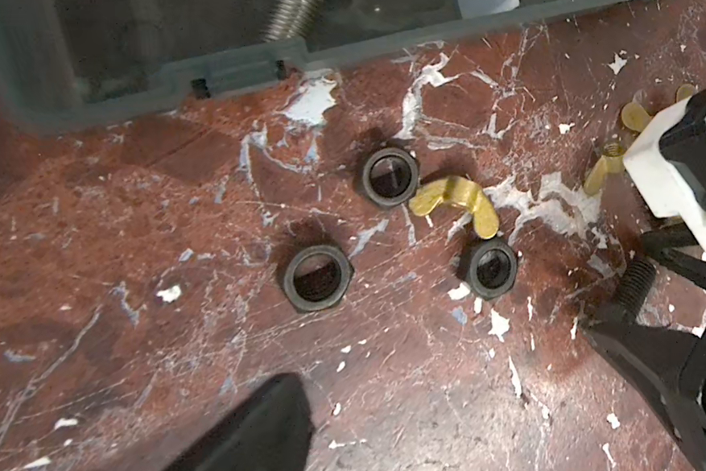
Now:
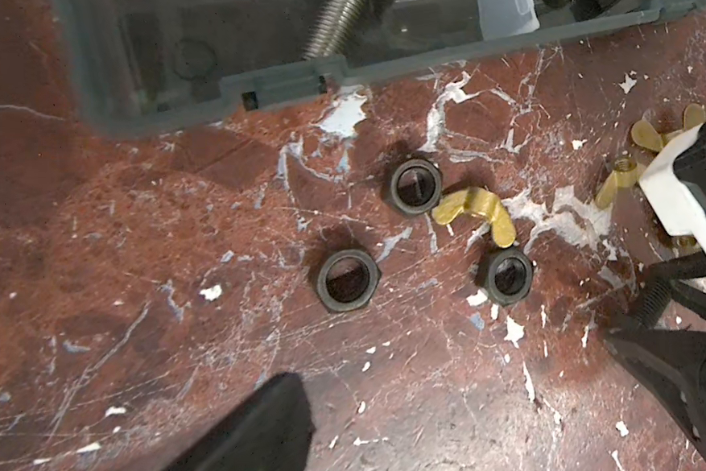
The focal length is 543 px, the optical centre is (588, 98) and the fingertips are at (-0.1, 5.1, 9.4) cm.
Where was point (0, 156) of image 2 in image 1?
out of view
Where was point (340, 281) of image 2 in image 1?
[310, 278]
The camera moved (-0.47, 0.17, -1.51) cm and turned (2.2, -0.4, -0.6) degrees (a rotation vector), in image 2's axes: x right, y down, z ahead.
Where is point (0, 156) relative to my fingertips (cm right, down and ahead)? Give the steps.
Same point in image 1: out of view, so can't triangulate
Depth ≈ 18.1 cm
Right of the camera ≈ -19.7 cm
Down from the camera ≈ 1.8 cm
Offset = (right, down, depth) − fingertips = (-19.7, 1.8, 18.1) − (-0.1, 5.1, 9.4) = (-19.6, -3.3, 8.7) cm
Would closing now pinch that exact spot? no
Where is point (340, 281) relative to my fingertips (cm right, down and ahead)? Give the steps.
Same point in image 1: (310, 278)
Lens distortion: small
Without the rotation = (310, 278) rotated by (-2.2, 0.4, 0.6) degrees = (309, 298)
Shift in x = 309 − 340 = -31 px
Pixels from centre = 309 − 588 = -279 px
Depth = (focal length × move right − pixels from centre × move ahead) ÷ shift = (543 × (-0.47) − (-279) × (-1.51)) ÷ (-31) = (-255.21 − 421.29) ÷ (-31) = -676.5 ÷ (-31) = 21.8 cm
Right of the camera ≈ -10.0 cm
Down from the camera ≈ 6.9 cm
Offset = (right, down, depth) − fingertips = (-10.0, 6.9, 21.8) − (-0.1, 5.1, 9.4) = (-9.9, 1.8, 12.4) cm
Would closing now pinch that exact spot? no
